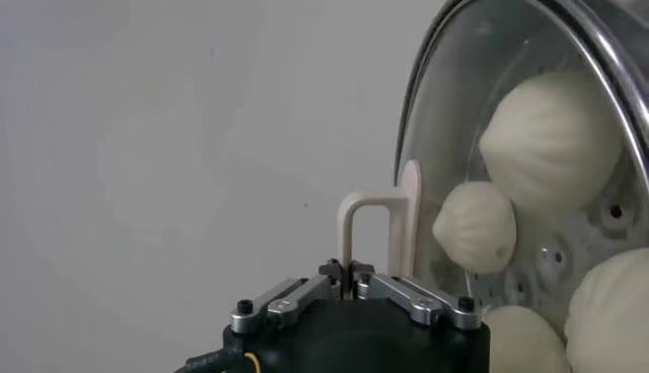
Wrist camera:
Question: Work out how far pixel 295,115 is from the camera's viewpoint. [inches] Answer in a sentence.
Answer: Pixel 295,115 has a depth from the camera of 20 in.

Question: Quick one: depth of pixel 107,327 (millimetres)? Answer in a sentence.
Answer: The depth of pixel 107,327 is 549 mm.

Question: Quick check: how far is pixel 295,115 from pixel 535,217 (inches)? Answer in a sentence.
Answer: The actual distance between pixel 295,115 and pixel 535,217 is close to 14 in.

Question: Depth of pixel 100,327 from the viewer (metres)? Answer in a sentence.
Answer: In this image, the depth of pixel 100,327 is roughly 0.55 m.

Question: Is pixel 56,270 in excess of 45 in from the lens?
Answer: no

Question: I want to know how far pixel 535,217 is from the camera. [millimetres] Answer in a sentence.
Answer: Pixel 535,217 has a depth from the camera of 230 mm.

